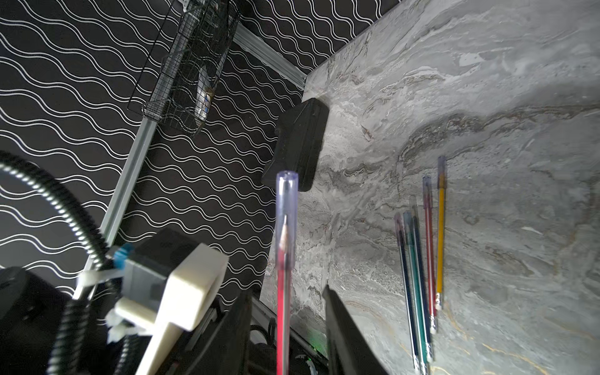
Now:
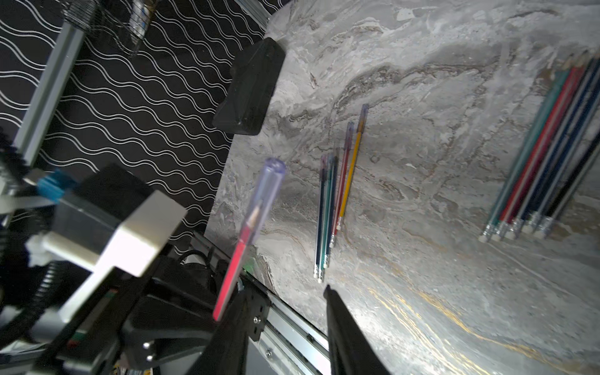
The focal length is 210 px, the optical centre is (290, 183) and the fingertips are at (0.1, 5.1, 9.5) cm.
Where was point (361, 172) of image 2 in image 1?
[454, 235]
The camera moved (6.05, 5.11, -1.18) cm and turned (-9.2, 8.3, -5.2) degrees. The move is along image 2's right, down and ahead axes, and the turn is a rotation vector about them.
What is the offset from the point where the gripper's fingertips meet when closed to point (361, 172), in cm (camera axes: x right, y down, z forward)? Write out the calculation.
Match in image 1: (454, 235)
Lens distortion: small
Corrected for the turn = (454, 235) rotated by (9.2, -8.3, 5.2) degrees = (403, 209)
Shift in x = 403 - 361 = 42 px
Pixels from centre = 403 - 290 = 113 px
Depth = (focal length * move right - pixels from centre * move ahead) / shift = (210 * 6.05 - 113 * (-1.18)) / 42 = (1270.5 - (-133.34)) / 42 = 1403.84 / 42 = 33.4 cm
Right of the camera = (x - centre x) * depth / focal length = (361 - 290) * 33.4 / 210 = 11.3 cm
Down from the camera = (y - centre y) * depth / focal length = (172 - 183) * 33.4 / 210 = -1.7 cm
From the fingertips = (right, down, depth) - fingertips = (11.3, -1.7, 33.4) - (0.1, 5.1, 9.5) = (11.2, -6.8, 23.9) cm
Between the fingers? no
